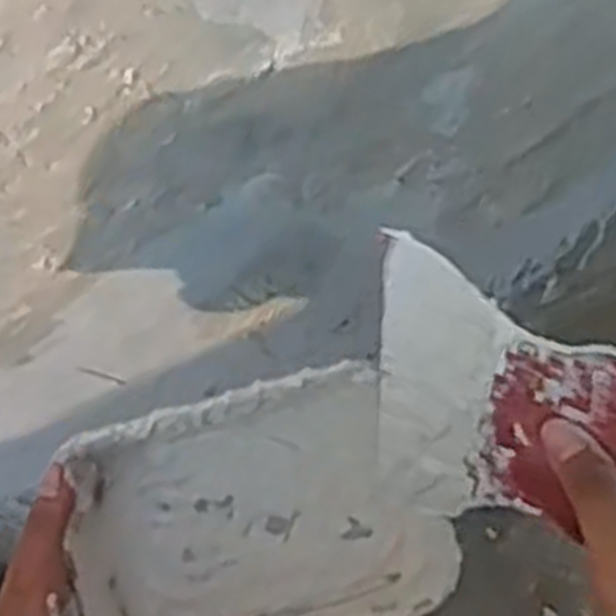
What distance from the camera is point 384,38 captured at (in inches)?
26.83

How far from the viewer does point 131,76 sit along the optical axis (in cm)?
59.7

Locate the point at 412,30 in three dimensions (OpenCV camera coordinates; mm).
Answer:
(62, -165, 689)

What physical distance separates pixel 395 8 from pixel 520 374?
0.987ft

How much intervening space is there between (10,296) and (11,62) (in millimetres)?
276

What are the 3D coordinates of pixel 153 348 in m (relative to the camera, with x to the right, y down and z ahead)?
(-0.130, 0.033, 0.999)

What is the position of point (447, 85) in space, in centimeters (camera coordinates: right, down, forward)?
(9.4, -15.0, 78.5)

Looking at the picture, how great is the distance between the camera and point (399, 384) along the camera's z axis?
18.46 inches

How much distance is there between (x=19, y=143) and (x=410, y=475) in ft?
0.905

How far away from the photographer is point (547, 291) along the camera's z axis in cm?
155.5

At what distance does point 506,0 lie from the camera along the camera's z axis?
0.709 m

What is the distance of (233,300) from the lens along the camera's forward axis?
995 millimetres

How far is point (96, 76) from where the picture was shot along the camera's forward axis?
1.912 feet

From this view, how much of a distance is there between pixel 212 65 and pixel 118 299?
0.299m

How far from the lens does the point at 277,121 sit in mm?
726

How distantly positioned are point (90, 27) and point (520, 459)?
0.277 metres

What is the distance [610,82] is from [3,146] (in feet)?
1.694

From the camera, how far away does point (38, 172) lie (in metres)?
0.647
